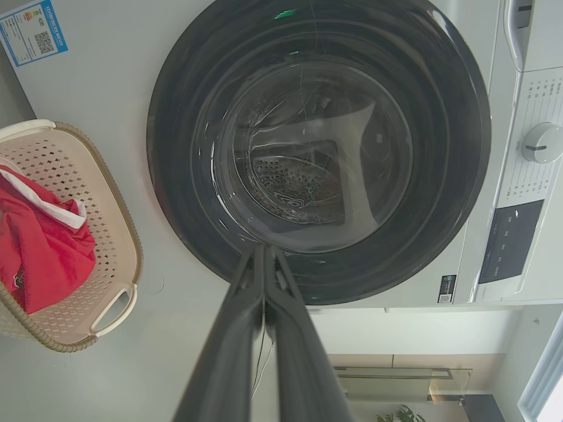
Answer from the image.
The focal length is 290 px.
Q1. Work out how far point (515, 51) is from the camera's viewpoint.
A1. 14.3 inches

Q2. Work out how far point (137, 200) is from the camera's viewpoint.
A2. 19.5 inches

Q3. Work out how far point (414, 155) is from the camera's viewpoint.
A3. 17.5 inches

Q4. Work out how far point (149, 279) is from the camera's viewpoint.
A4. 22.5 inches

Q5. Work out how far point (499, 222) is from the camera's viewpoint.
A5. 18.4 inches

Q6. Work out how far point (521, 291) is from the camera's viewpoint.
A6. 21.0 inches

